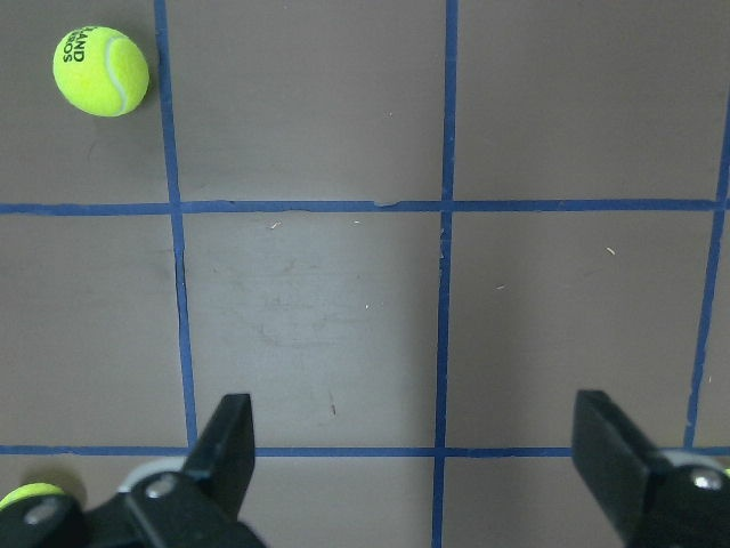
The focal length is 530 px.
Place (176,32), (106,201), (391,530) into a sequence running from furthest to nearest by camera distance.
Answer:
1. (391,530)
2. (106,201)
3. (176,32)

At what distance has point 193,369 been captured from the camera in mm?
502

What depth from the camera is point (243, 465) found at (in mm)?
134

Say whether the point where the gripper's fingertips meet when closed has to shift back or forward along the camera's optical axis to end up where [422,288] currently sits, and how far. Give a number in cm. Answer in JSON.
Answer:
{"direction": "forward", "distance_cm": 32.5}

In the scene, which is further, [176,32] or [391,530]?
[391,530]

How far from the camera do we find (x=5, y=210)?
0.47 meters

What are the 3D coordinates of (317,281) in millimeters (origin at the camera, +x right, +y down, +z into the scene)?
(-52, 8, 484)

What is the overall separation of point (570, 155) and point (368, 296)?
0.21 metres

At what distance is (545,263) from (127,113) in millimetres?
388

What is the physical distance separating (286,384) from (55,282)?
23.1cm

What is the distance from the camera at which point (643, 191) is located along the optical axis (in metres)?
0.47

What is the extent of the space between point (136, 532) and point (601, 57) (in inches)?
18.78

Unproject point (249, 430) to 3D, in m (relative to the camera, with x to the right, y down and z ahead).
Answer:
(-0.033, 0.042, 0.140)

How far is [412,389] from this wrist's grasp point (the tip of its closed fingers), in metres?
0.35

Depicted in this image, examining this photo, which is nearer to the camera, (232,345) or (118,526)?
(118,526)

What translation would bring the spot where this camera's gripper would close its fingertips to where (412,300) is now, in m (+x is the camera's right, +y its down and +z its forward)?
(0.023, -0.013, 0.327)

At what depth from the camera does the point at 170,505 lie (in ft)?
0.31

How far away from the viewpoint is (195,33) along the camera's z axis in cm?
44.2

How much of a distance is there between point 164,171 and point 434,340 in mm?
283

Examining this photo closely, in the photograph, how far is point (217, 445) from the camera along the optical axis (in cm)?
11.5

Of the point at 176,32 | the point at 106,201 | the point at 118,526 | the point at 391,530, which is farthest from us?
the point at 391,530

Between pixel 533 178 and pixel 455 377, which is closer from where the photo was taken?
pixel 533 178

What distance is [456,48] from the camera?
443 mm

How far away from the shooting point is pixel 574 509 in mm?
528

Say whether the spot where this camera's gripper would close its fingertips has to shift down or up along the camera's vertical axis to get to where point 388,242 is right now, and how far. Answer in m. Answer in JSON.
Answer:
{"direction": "up", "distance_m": 0.065}

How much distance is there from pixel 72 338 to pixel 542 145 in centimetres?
46.1

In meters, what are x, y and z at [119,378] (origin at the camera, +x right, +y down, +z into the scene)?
(-0.242, 0.100, 0.504)
